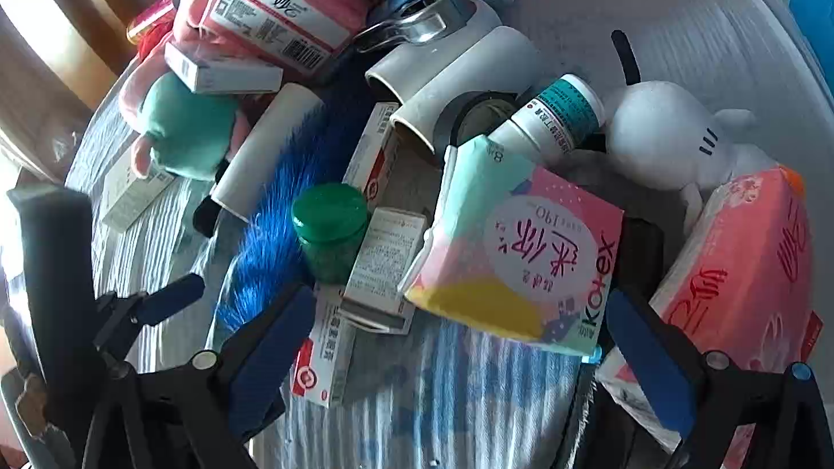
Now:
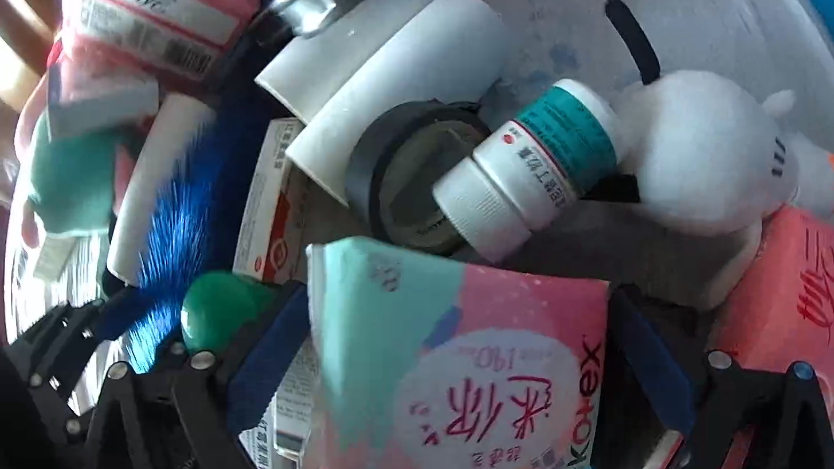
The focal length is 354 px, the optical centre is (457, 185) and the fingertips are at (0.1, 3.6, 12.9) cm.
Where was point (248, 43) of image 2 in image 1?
[352, 51]
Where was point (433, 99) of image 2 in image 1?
[488, 90]
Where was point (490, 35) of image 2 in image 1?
[527, 56]
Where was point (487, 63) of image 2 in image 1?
[524, 73]
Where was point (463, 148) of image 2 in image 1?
[504, 117]
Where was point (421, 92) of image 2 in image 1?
[481, 85]
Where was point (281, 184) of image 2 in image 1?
[382, 142]
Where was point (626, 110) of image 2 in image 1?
[608, 98]
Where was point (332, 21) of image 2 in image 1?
[440, 37]
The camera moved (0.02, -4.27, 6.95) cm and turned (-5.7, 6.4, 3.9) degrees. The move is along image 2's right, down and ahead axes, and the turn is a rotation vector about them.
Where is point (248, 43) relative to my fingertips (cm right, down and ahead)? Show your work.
Same point in image 1: (352, 51)
Lens distortion: too large to triangulate
Depth by eye ≈ 15.5 cm
Right of the camera ≈ -11.3 cm
Down from the camera ≈ -7.7 cm
From the fingertips = (right, down, depth) - fingertips = (-11.3, -7.7, 15.5) - (0.1, 3.6, 12.9) = (-11.4, -11.3, 2.6) cm
Is that point where the fingertips would close? no
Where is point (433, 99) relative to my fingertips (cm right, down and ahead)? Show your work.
Same point in image 1: (488, 90)
Lens distortion: small
With the camera's turn undone = (488, 90) rotated by (5.7, -6.4, -3.9) degrees = (441, 51)
Disparity in y = 51 - 99 = -48 px
Pixels from centre = 51 - 185 = -134 px
Depth = (focal length × move down - pixels from centre × move ahead) / disparity = (354 × (-4.27) - (-134) × 6.95) / (-48) = (-1511.58 - (-931.3)) / (-48) = -580.28 / (-48) = 12.1 cm
Right of the camera = (x - centre x) × depth / focal length = (433 - 457) × 12.1 / 354 = -0.8 cm
Down from the camera = (y - centre y) × depth / focal length = (99 - 185) × 12.1 / 354 = -2.9 cm
From the fingertips = (right, down, depth) - fingertips = (-0.8, -2.9, 12.1) - (0.1, 3.6, 12.9) = (-0.9, -6.5, -0.8) cm
Is that point where the fingertips would close? no
